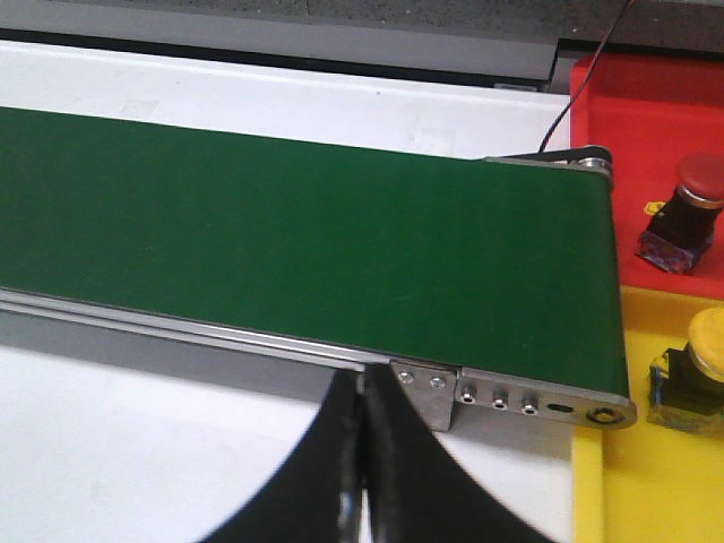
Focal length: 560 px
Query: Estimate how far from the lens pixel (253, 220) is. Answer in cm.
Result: Pixel (253, 220) lies at roughly 33.0cm from the camera.
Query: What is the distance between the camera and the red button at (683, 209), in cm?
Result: The camera sees the red button at (683, 209) at a depth of 34.0cm.
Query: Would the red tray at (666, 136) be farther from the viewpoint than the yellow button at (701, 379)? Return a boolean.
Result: true
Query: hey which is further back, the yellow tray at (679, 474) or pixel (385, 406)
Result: Given the yellow tray at (679, 474) and pixel (385, 406), the farther one from the lens is the yellow tray at (679, 474).
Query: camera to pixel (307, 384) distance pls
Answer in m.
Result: Pixel (307, 384) appears at a camera distance of 0.340m.
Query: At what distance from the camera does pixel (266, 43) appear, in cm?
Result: The distance between the lens and pixel (266, 43) is 55.3cm.
